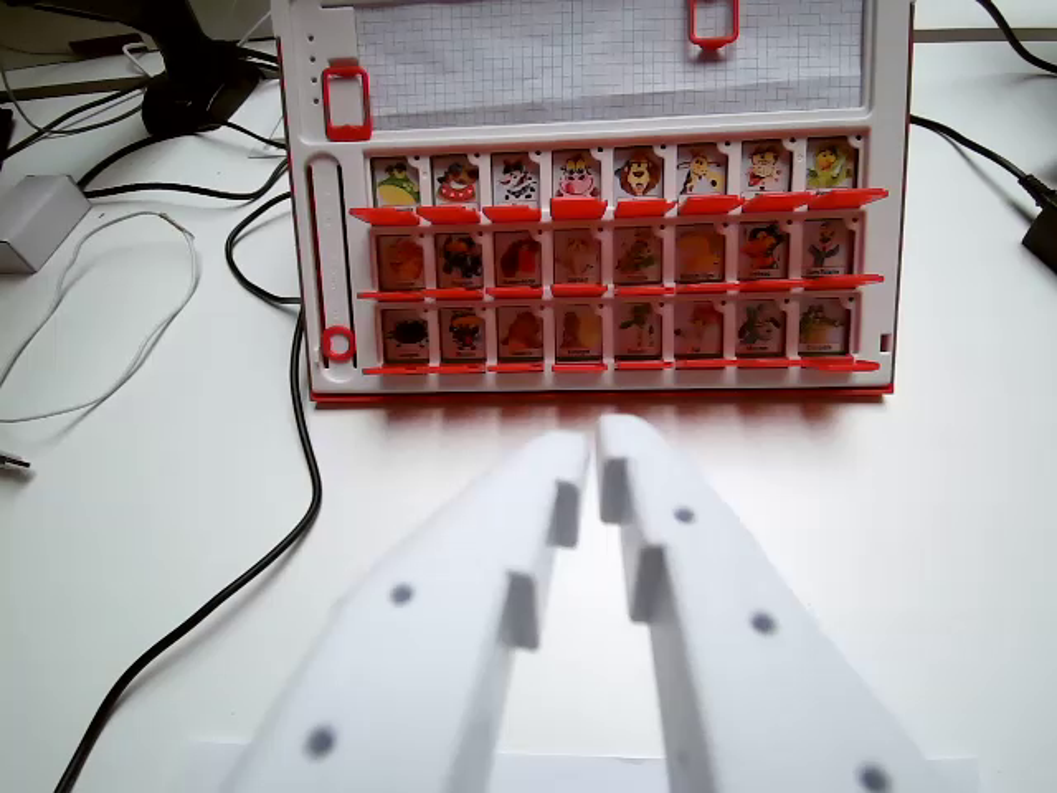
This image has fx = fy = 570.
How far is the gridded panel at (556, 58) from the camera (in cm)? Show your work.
Physical span ≈ 23.9 cm
Edge pixels: (367, 68), (860, 44)
Apparent span = √((860 − 367)² + (68 − 44)²) = 494 px
Distance = focal length × physical span / apparent span = 570 × 23.9 / 494 = 27.6 cm
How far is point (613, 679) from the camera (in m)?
0.226
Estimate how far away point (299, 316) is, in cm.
33.3
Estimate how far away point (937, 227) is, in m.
0.379
